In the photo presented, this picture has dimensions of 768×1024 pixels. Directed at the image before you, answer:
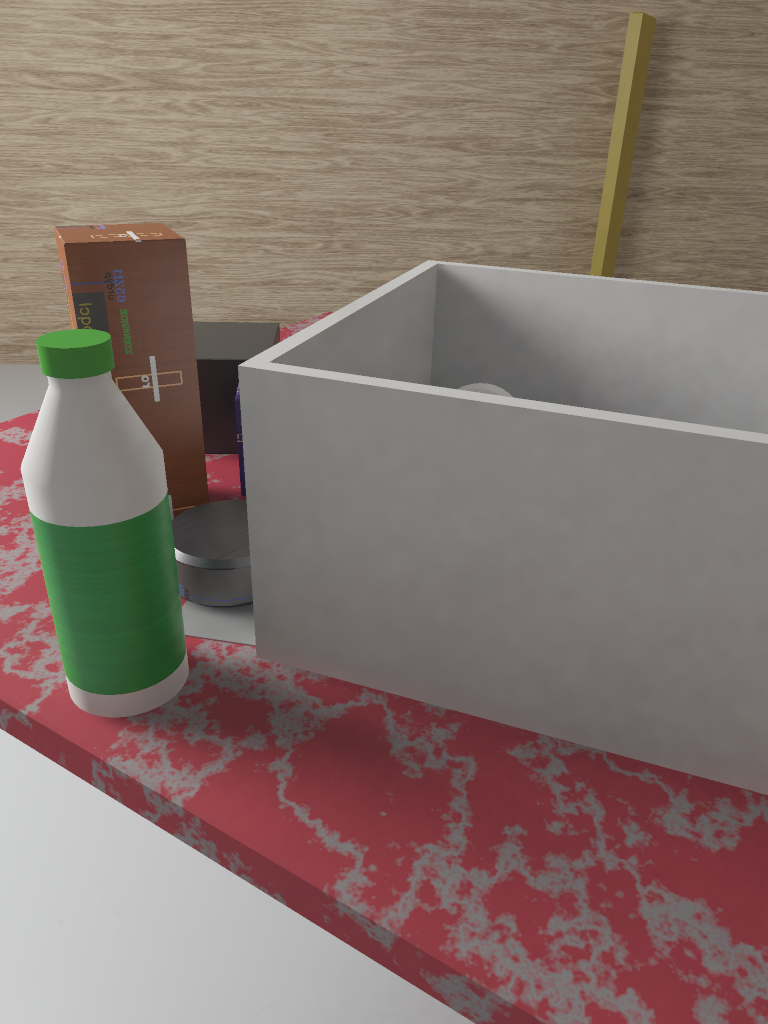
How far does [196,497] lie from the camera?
1.792 feet

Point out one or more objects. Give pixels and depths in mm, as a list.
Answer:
- bottle (104, 533): 337 mm

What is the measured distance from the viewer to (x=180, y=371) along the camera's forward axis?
0.50 meters

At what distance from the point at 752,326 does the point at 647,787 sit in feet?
1.12

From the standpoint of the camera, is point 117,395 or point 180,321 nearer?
point 117,395

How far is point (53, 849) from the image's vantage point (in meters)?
1.11

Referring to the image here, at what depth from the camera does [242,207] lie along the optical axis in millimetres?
2885

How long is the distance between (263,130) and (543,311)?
2579 millimetres

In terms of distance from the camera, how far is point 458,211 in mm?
2970

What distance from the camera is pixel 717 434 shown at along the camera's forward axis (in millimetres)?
292

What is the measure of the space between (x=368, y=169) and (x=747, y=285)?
1.68 metres

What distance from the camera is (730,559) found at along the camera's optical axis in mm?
310

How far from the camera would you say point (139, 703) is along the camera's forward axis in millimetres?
386

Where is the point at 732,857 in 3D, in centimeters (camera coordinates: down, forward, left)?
(14.7, 32.4, -14.8)

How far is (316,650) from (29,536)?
25.7 centimetres

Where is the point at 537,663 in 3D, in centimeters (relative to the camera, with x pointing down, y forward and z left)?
(7.3, 36.6, -7.4)

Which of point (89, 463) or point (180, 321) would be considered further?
point (180, 321)

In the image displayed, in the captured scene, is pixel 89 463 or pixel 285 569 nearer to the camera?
pixel 89 463
